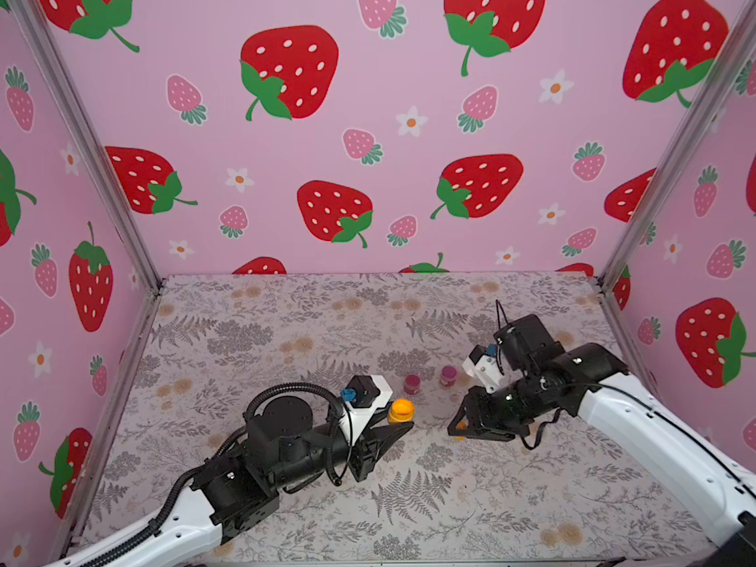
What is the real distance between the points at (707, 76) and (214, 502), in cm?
109.6
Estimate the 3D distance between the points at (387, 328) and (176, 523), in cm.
72.5
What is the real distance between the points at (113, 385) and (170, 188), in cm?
46.4
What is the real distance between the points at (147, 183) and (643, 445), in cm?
104.1
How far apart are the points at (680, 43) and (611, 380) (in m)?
0.700
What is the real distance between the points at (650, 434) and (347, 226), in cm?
81.2
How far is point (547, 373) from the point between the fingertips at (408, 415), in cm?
19.7
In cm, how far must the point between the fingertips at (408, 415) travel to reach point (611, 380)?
26.0
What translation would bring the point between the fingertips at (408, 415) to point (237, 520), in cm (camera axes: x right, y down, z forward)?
-20.4, 9.0, -14.2
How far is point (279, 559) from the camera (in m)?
0.818
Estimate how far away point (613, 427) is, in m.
0.523
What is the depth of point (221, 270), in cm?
124.5
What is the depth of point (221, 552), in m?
0.826
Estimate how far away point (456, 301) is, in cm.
120.0
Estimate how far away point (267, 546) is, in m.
0.831
